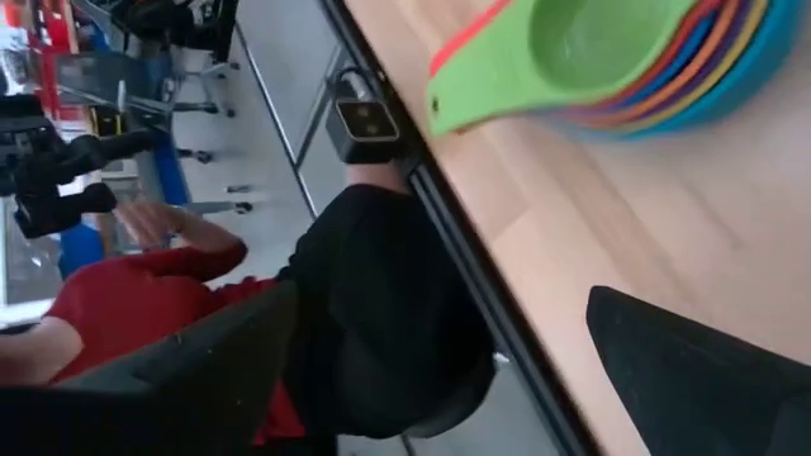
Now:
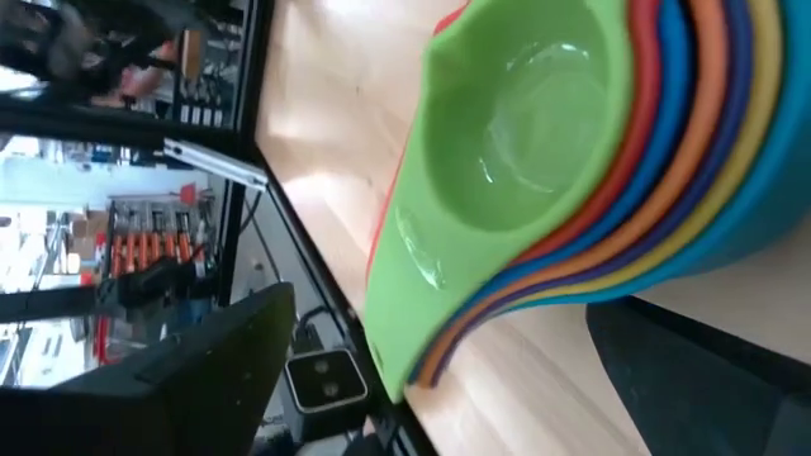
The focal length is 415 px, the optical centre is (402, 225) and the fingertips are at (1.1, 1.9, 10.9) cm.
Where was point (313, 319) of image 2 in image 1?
[347, 75]
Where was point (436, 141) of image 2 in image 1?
out of view
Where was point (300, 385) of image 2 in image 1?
[350, 121]
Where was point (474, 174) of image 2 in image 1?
out of view
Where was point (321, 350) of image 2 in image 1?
[357, 98]
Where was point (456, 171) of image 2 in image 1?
out of view
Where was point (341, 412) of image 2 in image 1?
[376, 146]
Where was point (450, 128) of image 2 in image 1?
out of view
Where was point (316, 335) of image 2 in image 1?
[350, 87]
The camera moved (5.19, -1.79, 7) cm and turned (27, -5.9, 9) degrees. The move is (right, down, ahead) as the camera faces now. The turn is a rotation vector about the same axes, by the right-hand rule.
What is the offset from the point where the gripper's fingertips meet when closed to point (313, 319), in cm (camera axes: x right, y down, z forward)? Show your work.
Match in image 1: (347, 75)
Lens distortion: small
Corrected for the turn = (347, 75) rotated by (-27, 5.9, -9) degrees = (386, 283)
Disparity in x = 386 − 313 = 73 px
Pixels from centre = 386 − 402 = -16 px
Depth = (focal length × move right − pixels from centre × move ahead) ÷ disparity = (415 × 5.19 − (-16) × 7) ÷ 73 = (2153.85 − (-112)) ÷ 73 = 2265.85 ÷ 73 = 31.0 cm
Right of the camera = (x − centre x) × depth ÷ focal length = (313 − 402) × 31.0 ÷ 415 = -6.6 cm
Down from the camera = (y − centre y) × depth ÷ focal length = (319 − 225) × 31.0 ÷ 415 = 7.0 cm
Offset = (right, down, depth) − fingertips = (-6.6, 7.0, 31.0) − (1.1, 1.9, 10.9) = (-7.7, 5.1, 20.1) cm
Would closing now pinch that exact spot? no
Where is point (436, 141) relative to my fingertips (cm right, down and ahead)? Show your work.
Match in image 1: out of view, so can't triangulate
Depth by eye ≈ 9.6 cm
Right of the camera = (x − centre x) × depth ÷ focal length = (436 − 402) × 9.6 ÷ 415 = 0.8 cm
Down from the camera = (y − centre y) × depth ÷ focal length = (141 − 225) × 9.6 ÷ 415 = -1.9 cm
Offset = (right, down, depth) − fingertips = (0.8, -1.9, 9.6) − (1.1, 1.9, 10.9) = (-0.3, -3.8, -1.3) cm
Would closing now pinch that exact spot? no
